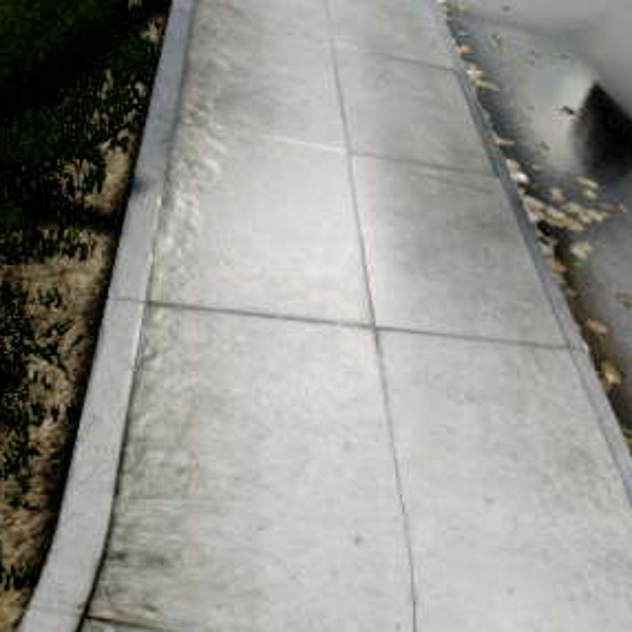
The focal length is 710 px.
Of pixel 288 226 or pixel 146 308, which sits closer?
pixel 146 308

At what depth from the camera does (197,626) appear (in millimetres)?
2933

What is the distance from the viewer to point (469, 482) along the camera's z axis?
366cm

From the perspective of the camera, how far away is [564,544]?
3537 millimetres

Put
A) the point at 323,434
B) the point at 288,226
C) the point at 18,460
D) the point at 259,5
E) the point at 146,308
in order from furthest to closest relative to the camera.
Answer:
1. the point at 259,5
2. the point at 288,226
3. the point at 146,308
4. the point at 323,434
5. the point at 18,460

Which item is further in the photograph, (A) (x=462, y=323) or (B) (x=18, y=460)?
(A) (x=462, y=323)

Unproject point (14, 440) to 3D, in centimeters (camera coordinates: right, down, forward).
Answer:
(-130, 53, 325)

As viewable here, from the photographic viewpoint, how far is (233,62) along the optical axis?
607 centimetres

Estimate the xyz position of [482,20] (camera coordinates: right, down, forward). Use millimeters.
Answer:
(2181, -3849, 8794)

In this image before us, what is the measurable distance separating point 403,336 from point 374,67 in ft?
11.5

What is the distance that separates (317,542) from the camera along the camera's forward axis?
327 cm

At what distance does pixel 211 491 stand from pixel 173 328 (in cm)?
99

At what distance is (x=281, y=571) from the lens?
3152mm

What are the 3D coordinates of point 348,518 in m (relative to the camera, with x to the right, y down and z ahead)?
(0.16, 0.94, 3.39)

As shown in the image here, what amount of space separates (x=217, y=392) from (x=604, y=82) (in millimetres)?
7021

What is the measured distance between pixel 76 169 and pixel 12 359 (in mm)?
1400

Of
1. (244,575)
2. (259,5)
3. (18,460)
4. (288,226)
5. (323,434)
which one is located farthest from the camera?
(259,5)

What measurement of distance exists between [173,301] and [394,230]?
67.5 inches

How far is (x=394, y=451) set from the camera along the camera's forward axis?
3.69m

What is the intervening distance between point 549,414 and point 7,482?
285cm

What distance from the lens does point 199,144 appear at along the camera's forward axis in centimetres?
513

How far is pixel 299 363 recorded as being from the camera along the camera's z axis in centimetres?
395

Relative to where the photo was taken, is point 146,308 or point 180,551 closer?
point 180,551
